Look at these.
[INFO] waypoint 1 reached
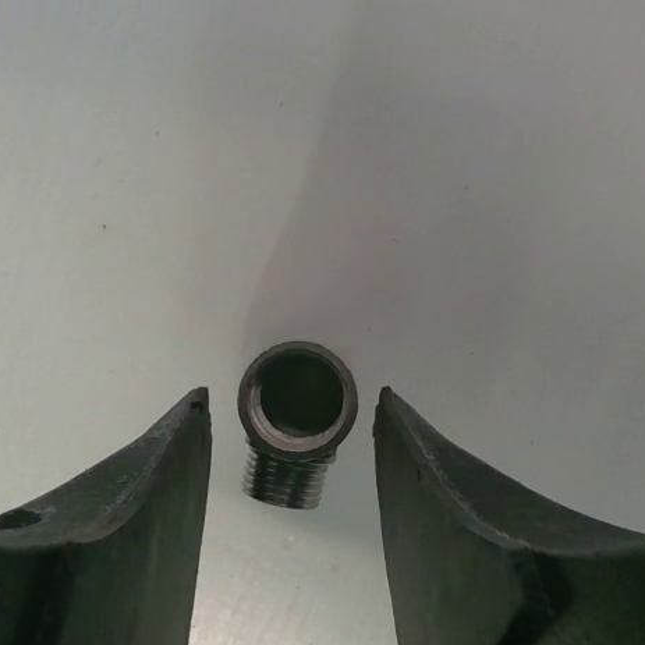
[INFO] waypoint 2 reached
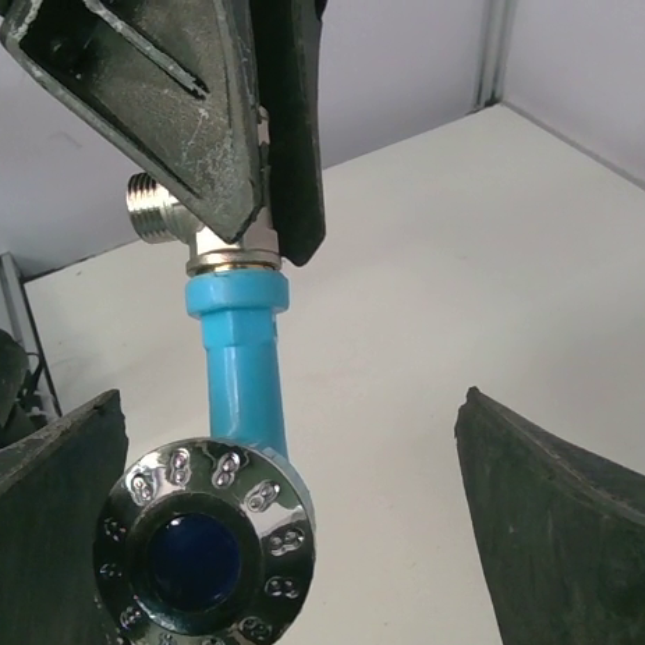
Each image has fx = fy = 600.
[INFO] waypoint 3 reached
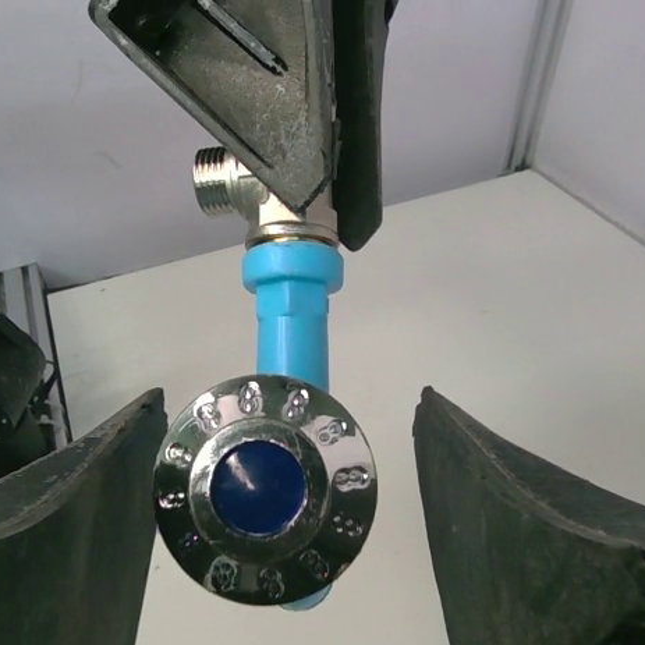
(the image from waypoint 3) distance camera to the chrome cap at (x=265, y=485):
9.7 centimeters
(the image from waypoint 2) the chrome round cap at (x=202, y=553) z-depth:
10.0 centimeters
